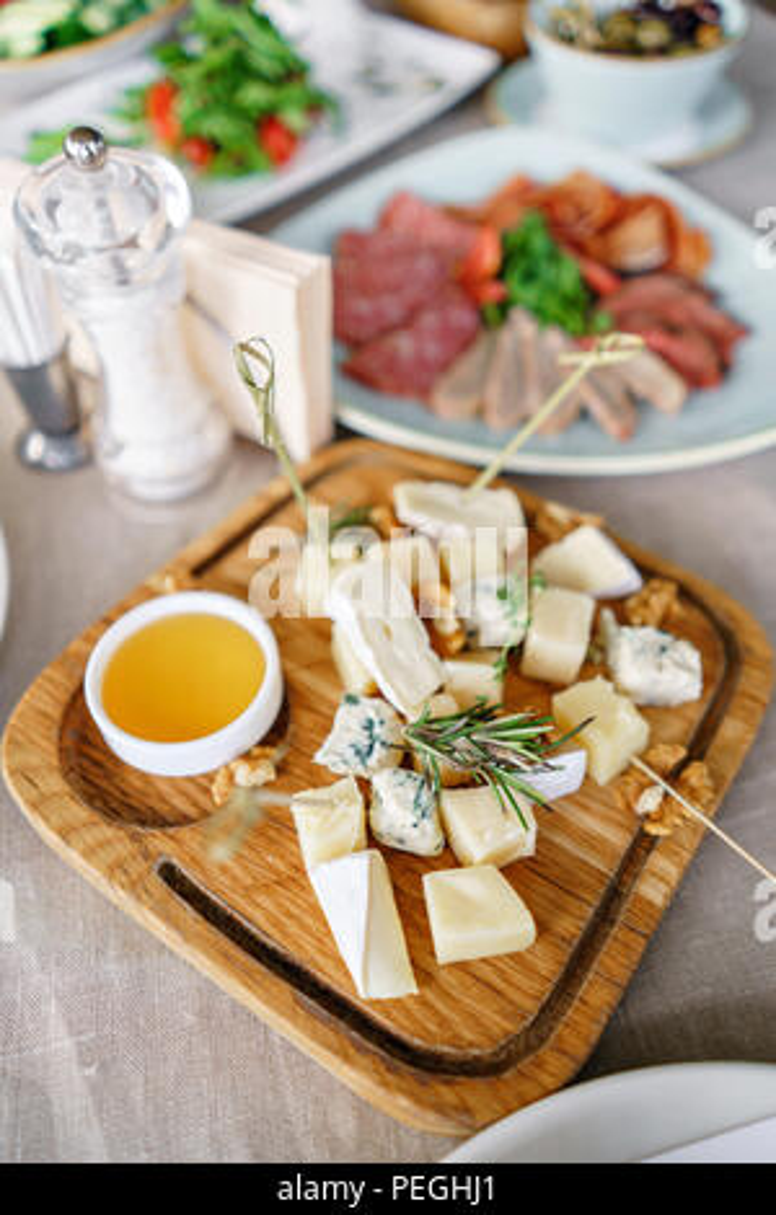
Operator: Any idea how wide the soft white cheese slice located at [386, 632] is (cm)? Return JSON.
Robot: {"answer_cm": 2.2}
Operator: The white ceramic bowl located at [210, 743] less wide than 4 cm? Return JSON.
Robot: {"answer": false}
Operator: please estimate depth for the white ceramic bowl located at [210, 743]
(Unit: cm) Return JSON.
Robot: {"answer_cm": 38.7}
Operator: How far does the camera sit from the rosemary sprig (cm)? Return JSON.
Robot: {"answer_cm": 38.2}
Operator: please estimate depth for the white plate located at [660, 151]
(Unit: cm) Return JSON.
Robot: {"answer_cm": 64.5}
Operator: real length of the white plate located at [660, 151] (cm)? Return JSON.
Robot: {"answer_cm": 13.4}
